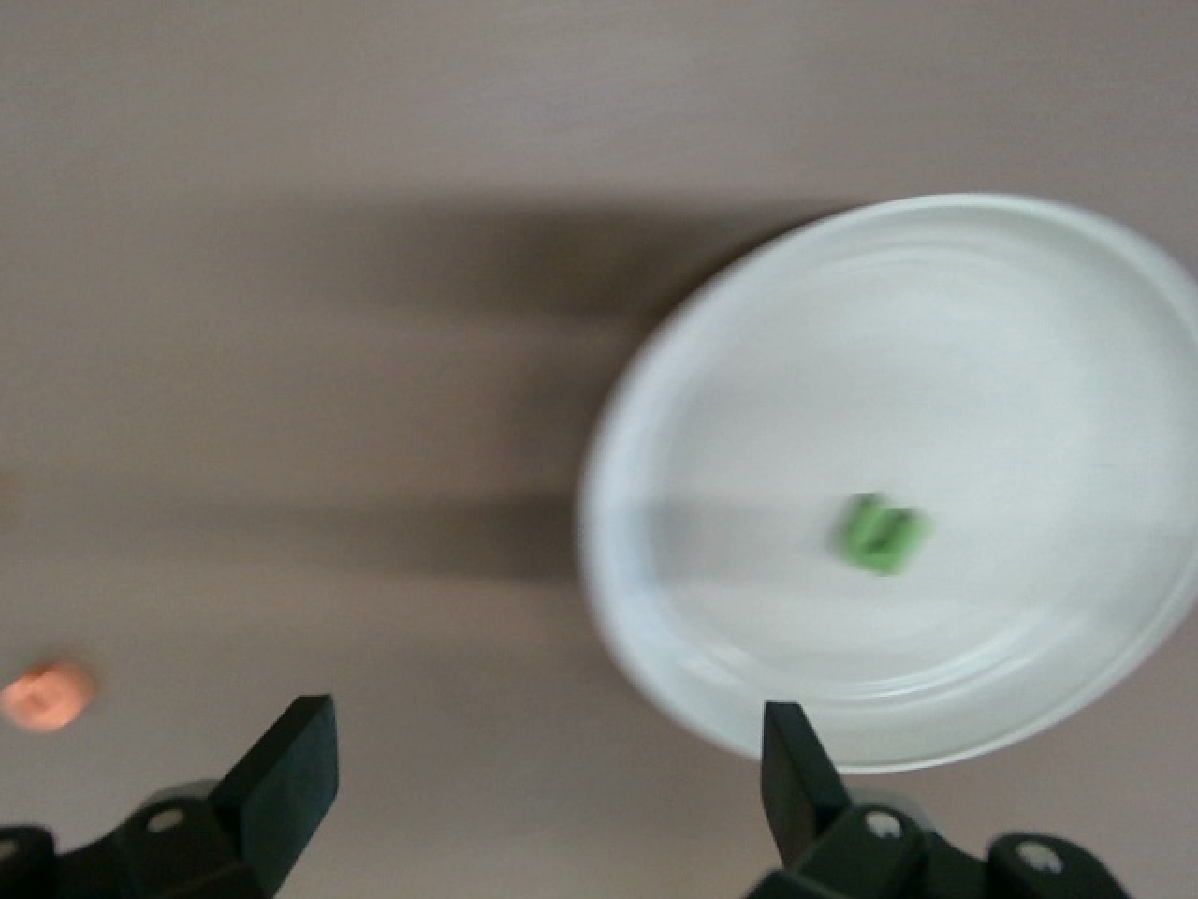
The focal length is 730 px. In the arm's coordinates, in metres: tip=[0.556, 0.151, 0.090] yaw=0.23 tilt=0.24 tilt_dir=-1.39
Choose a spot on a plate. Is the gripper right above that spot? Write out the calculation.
Plate: at (976, 360)
Going straight down, the gripper lands at: (572, 530)
Offset right in the image ≈ 0.126 m
Offset up in the image ≈ 0.061 m
Image right, in the arm's axes = (cos(yaw), sin(yaw)) = (cos(0.23), sin(0.23)) = (0.974, 0.228)
Image up, in the arm's axes = (-sin(yaw), cos(yaw)) = (-0.228, 0.974)
Move = offset right * image right + offset up * image up = 0.126 * (0.974, 0.228) + 0.061 * (-0.228, 0.974) = (0.109, 0.088) m
Goal = tip + move = (0.556, 0.151) + (0.109, 0.088) = (0.665, 0.239) m
Distance to move = sqrt(0.109^2 + 0.088^2) = 0.140 m
Lined up (within 0.02 m)? 0.140 >= 0.02, so no
